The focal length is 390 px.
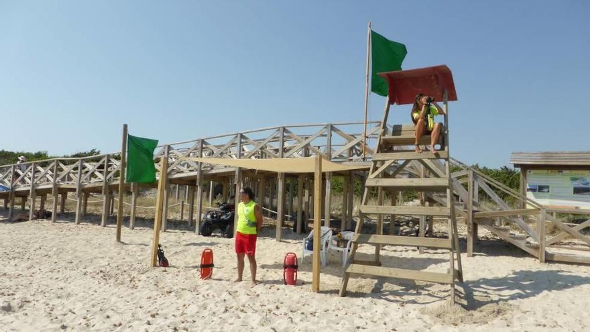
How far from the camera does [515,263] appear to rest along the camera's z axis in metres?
7.15

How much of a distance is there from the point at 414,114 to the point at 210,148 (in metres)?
7.15

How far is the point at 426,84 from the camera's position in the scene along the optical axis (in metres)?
5.46

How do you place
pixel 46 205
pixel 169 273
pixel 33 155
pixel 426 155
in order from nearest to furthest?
pixel 426 155, pixel 169 273, pixel 46 205, pixel 33 155

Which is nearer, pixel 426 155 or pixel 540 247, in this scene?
pixel 426 155

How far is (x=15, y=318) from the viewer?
3881 mm

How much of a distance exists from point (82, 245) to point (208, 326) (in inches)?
245

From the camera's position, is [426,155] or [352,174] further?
[352,174]

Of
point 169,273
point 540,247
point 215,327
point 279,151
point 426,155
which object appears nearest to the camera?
point 215,327

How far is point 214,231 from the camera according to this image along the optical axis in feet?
37.3

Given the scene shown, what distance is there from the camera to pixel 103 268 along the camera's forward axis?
6.53 meters

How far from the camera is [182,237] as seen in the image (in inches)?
390

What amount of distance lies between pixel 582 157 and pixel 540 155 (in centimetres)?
99

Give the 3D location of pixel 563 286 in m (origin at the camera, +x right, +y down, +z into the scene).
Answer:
(3.79, 1.70, 5.46)

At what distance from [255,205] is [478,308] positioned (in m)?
3.04

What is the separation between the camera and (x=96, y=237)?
9.95 m

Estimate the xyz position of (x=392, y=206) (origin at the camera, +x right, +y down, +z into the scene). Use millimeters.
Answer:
(1253, 525, 4969)

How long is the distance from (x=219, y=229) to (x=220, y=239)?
50.0 inches

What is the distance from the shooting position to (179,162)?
11.9 m

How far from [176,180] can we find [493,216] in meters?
9.02

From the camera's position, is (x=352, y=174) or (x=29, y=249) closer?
(x=29, y=249)

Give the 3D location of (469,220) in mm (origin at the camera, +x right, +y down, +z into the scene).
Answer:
(3530, 1111, 7816)

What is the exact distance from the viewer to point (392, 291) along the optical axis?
5.18 m
